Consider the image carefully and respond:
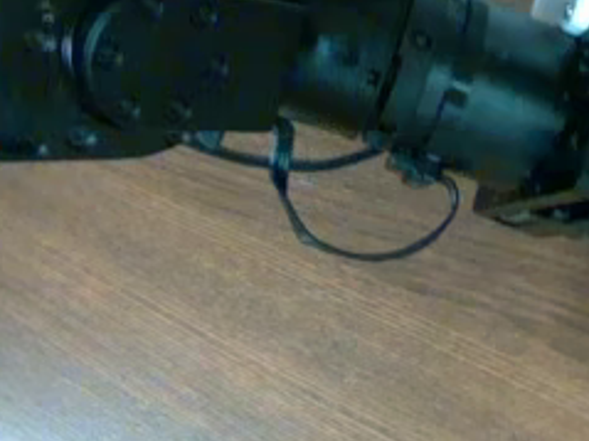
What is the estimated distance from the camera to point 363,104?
0.753ft

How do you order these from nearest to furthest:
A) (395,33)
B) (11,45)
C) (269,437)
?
1. (11,45)
2. (395,33)
3. (269,437)

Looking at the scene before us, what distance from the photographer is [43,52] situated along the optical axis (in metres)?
0.170

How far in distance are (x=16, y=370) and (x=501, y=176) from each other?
0.991ft

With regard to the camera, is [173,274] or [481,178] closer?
[481,178]

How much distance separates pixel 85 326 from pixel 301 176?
5.42 inches

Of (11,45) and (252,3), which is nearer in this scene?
(11,45)

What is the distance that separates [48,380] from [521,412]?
24.7 cm

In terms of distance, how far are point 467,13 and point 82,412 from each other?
0.932ft

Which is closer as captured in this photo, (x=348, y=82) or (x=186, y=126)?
(x=186, y=126)

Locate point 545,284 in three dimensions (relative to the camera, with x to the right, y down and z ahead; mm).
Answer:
(108, 27, 331)

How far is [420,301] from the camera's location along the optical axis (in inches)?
14.00

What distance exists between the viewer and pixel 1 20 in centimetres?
16.3

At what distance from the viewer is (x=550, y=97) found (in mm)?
232

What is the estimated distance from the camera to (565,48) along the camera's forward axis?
0.237 metres

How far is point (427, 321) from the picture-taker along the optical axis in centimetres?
34.9

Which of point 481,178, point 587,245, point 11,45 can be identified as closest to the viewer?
point 11,45

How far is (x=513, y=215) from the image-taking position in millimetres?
273

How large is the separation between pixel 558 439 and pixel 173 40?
8.47 inches

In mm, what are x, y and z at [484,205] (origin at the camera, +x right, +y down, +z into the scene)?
(70, -5, 286)

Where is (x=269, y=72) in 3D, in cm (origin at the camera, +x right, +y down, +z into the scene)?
(-0.5, -3.6, 20.2)

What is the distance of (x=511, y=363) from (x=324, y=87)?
0.527 feet

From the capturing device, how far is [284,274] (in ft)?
1.297
